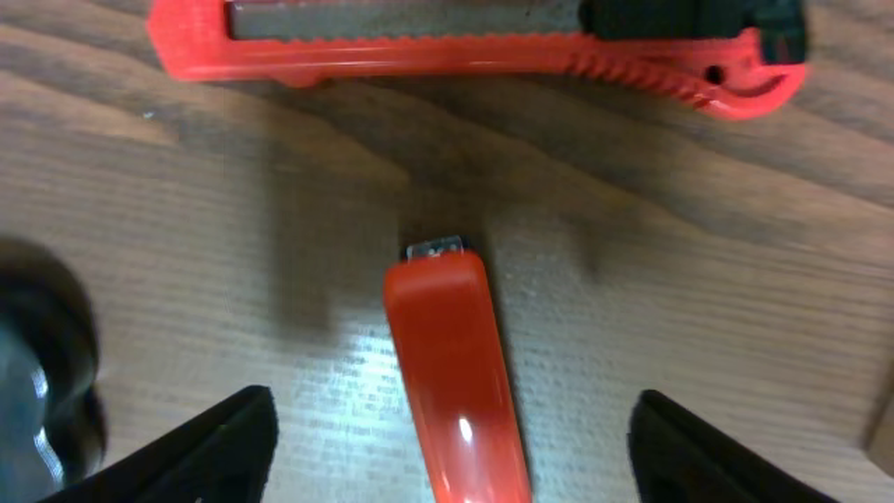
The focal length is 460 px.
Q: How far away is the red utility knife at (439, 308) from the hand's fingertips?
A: The red utility knife at (439, 308) lies roughly 2.8 cm from the fingertips.
